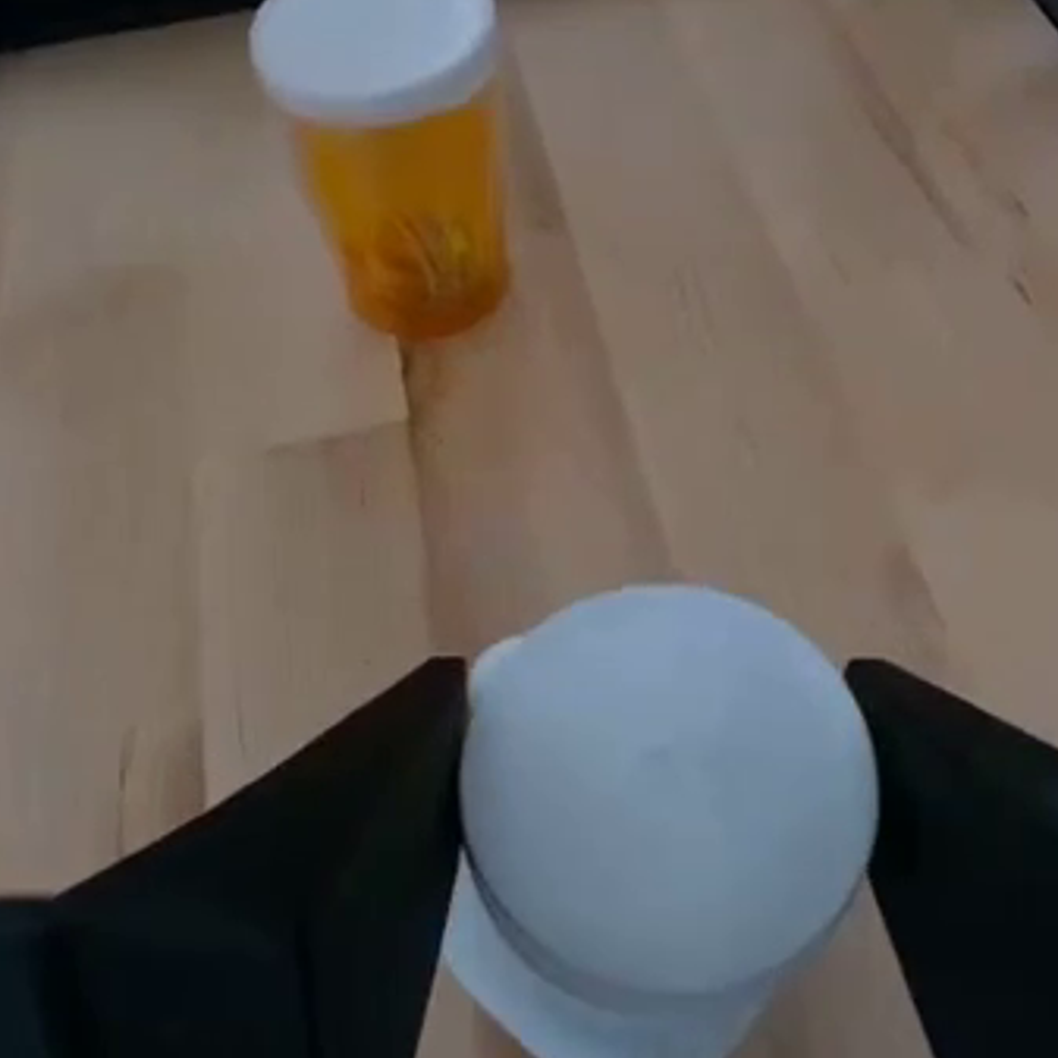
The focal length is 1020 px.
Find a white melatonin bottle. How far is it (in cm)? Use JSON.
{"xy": [657, 811], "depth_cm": 8.8}
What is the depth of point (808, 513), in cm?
20.3
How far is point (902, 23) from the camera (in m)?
0.29
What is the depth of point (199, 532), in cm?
20.6
